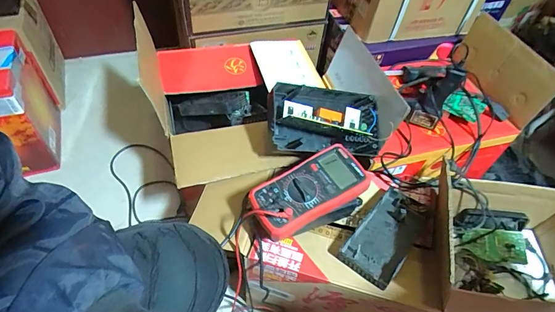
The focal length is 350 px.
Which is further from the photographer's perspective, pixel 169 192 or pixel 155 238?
pixel 169 192

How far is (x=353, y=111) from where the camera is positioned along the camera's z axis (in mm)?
618

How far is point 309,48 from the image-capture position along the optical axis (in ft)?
3.203

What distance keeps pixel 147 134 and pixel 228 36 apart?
1.604ft

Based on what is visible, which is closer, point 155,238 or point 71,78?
point 155,238

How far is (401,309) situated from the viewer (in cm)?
55.5

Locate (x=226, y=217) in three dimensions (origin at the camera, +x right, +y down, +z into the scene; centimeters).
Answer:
(-8.9, 10.6, 60.8)

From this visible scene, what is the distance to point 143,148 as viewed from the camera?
3.263 feet

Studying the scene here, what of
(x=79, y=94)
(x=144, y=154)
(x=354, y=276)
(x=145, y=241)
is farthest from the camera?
(x=79, y=94)

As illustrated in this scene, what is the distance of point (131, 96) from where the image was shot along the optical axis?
1.177 metres

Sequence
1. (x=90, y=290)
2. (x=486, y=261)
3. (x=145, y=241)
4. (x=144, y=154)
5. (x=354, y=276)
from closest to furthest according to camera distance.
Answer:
1. (x=90, y=290)
2. (x=145, y=241)
3. (x=354, y=276)
4. (x=486, y=261)
5. (x=144, y=154)

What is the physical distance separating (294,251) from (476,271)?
47.7 centimetres

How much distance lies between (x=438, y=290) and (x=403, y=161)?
27.1 centimetres

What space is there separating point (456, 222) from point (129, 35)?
1.068 m

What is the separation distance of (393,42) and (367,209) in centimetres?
44.2

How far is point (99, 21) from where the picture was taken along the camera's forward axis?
3.650 ft

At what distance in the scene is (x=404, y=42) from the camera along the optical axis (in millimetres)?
887

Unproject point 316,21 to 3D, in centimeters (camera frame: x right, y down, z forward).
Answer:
(9.8, -33.6, 87.9)

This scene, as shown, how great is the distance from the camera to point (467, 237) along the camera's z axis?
84.5 cm

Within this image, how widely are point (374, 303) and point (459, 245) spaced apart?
0.395 meters

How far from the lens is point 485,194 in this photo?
0.826m

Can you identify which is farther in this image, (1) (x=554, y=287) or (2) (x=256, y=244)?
(1) (x=554, y=287)

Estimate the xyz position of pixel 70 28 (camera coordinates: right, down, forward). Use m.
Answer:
(-0.678, -0.417, 1.155)
